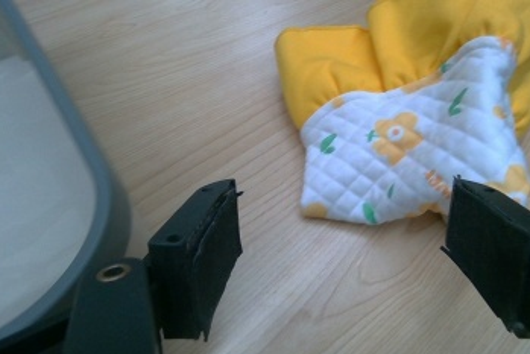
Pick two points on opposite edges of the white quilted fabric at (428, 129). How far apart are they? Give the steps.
Physical size ≈ 10.9 cm
Endpoints: (307, 147), (511, 118)
Size in pixels = √((511 − 307)² + (147 − 118)²) = 206 px
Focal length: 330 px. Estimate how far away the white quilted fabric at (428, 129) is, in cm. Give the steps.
Distance = focal length × physical size ÷ size in pixels = 330 × 10.9 ÷ 206 = 17.5 cm
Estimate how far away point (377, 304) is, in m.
0.170
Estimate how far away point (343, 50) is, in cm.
22.4
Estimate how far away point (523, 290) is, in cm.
7.1
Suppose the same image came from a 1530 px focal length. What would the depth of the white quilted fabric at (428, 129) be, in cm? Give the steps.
Distance = focal length × physical size ÷ size in pixels = 1530 × 10.9 ÷ 206 = 81.0 cm
